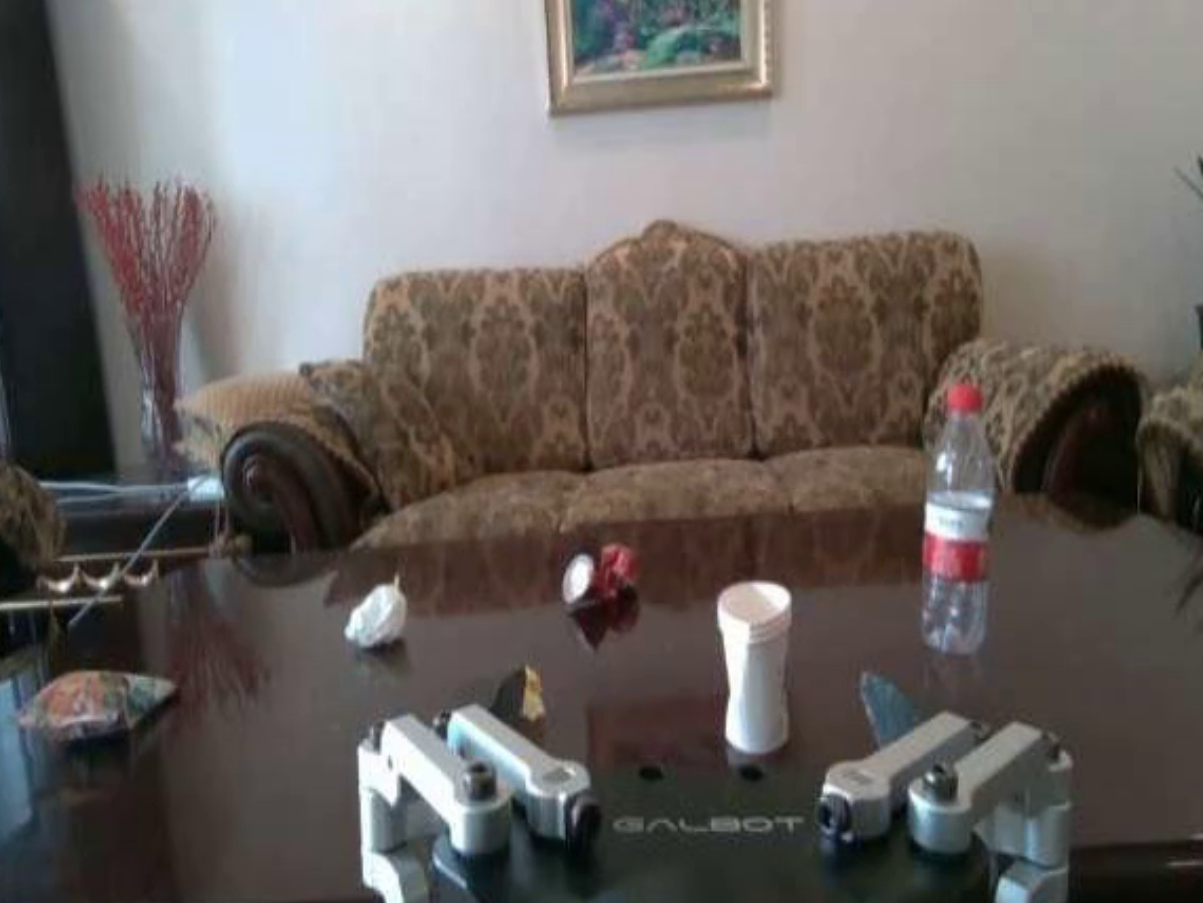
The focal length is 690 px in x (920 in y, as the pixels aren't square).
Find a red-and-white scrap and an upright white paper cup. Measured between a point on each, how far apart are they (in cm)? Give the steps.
Red-and-white scrap: pixel (598, 572), depth ~ 89.7 cm
Upright white paper cup: pixel (754, 667), depth ~ 54.5 cm
Gap in the image plane ~ 15.2 cm
Depth gap = 89.7 - 54.5 = 35.2 cm
Total distance = sqrt(gap in the image plane**2 + depth gap**2) = sqrt(15.2**2 + 35.2**2) = 38.3 cm
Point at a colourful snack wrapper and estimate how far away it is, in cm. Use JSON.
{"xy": [96, 701], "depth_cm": 66.0}
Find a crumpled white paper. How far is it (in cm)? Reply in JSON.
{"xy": [374, 617], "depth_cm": 81.1}
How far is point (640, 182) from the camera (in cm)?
246.6
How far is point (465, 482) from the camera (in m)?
2.065
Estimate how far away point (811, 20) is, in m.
2.387
